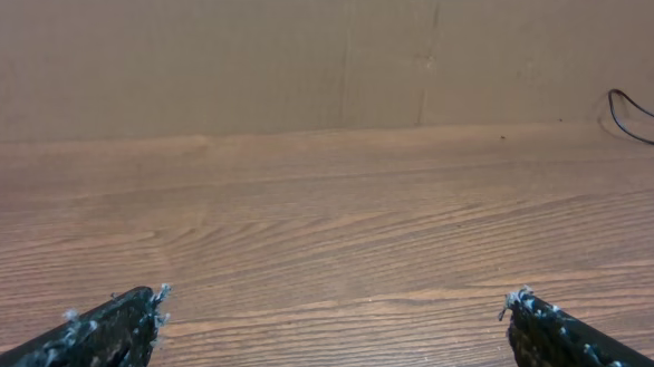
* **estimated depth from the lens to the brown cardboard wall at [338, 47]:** 56 cm
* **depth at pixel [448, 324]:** 29 cm
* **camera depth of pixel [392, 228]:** 40 cm
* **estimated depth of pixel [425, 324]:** 29 cm
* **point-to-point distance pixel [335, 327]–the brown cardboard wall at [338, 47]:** 43 cm
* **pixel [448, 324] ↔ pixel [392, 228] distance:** 13 cm
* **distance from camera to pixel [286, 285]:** 33 cm
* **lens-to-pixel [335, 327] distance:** 29 cm
